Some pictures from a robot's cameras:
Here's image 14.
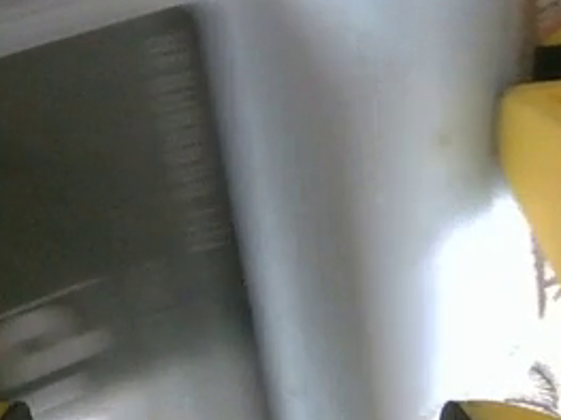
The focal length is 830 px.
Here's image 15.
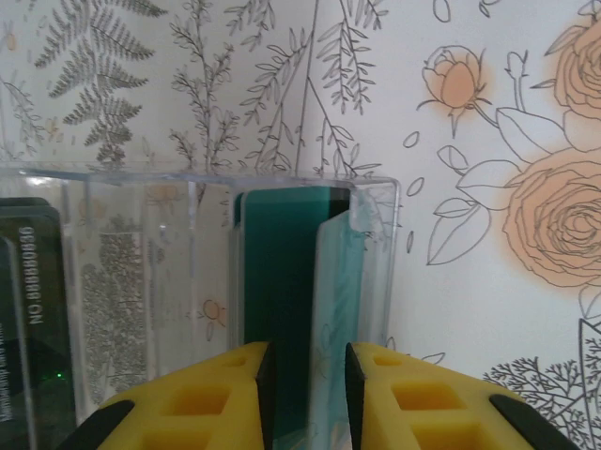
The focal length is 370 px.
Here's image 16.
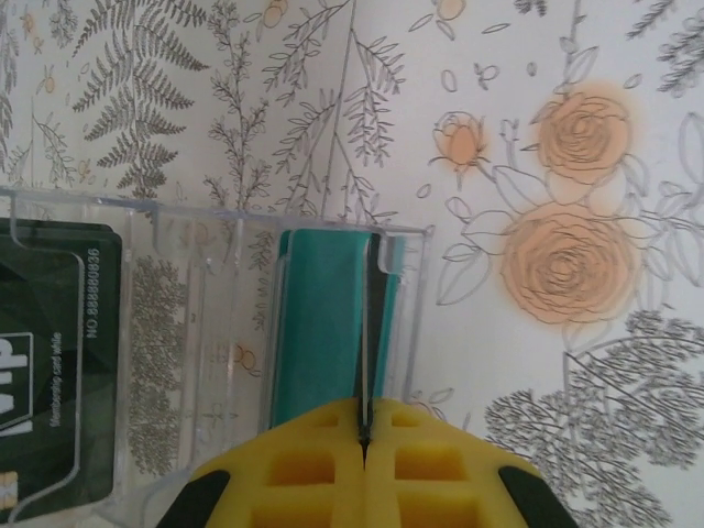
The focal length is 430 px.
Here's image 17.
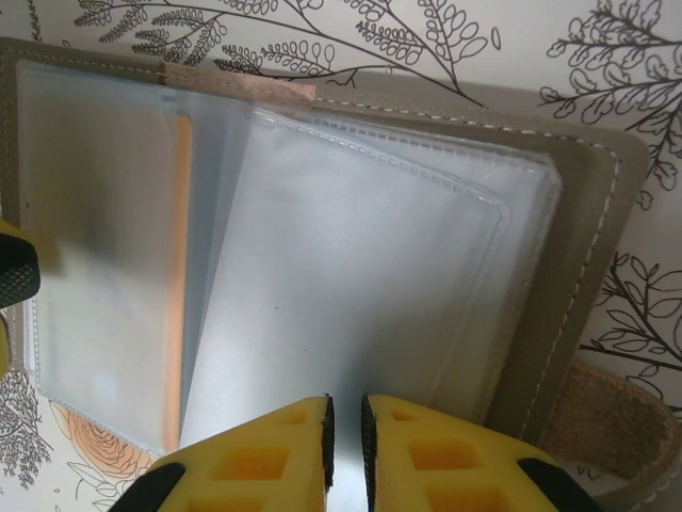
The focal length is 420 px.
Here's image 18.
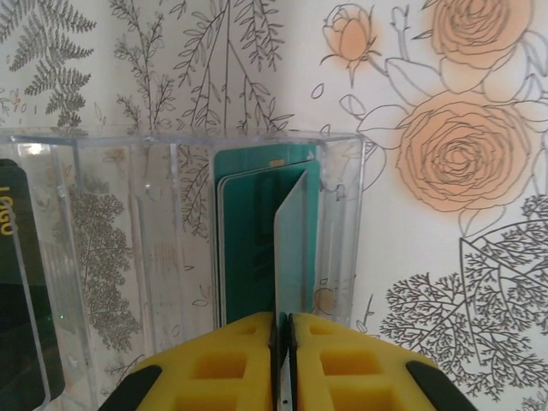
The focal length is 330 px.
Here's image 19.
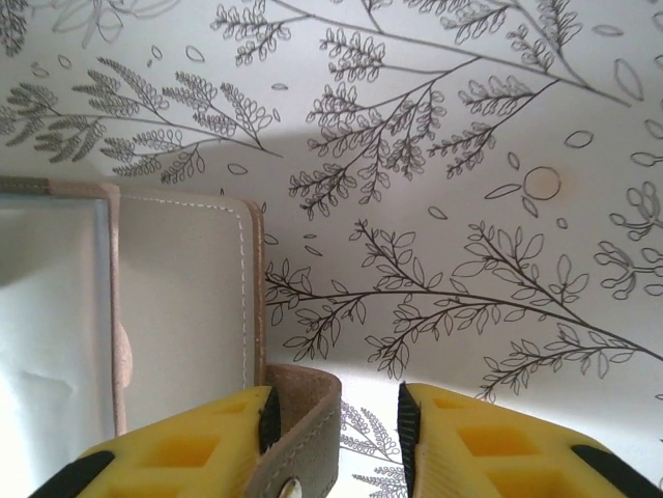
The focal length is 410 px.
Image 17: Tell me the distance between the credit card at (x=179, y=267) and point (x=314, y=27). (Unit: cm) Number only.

6.4

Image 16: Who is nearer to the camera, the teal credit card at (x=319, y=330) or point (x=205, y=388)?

teal credit card at (x=319, y=330)

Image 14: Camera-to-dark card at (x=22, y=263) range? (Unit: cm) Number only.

9.8

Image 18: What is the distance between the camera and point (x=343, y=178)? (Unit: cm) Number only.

12.9

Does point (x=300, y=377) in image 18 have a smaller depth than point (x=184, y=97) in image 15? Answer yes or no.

Yes

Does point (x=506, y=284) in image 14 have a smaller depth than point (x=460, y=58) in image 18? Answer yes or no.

No

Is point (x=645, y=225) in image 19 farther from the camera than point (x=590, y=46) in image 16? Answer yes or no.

No

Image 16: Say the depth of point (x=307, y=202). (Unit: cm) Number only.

18.0

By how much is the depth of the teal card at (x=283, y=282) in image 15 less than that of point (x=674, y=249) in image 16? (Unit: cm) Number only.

3.3

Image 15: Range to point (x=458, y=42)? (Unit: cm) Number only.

11.0

